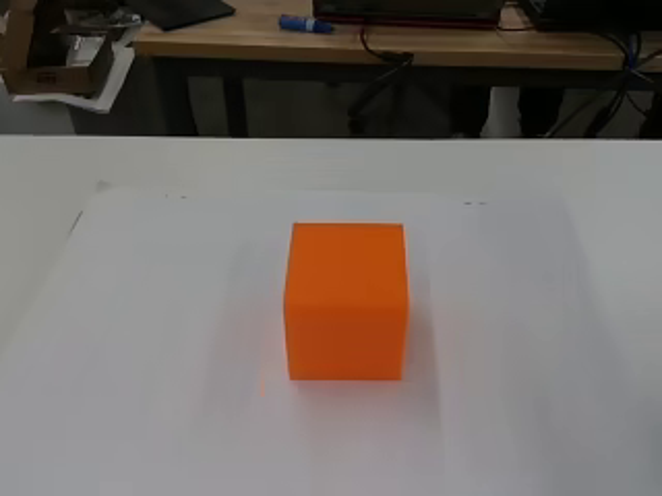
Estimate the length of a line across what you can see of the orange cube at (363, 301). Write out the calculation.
True span ≈ 5.0 cm
Edges: (284, 301), (408, 301)
Apparent span = 408 - 284 = 124 px
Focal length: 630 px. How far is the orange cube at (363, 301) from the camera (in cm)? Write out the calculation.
Distance from the camera = focal length × true span / apparent span = 630 × 5.0 / 124 = 25.4 cm
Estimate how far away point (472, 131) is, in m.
2.084
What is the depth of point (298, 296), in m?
0.251
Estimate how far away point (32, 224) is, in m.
0.613
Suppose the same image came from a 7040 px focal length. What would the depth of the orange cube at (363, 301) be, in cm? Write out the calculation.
Distance from the camera = focal length × true span / apparent span = 7040 × 5.0 / 124 = 283.9 cm
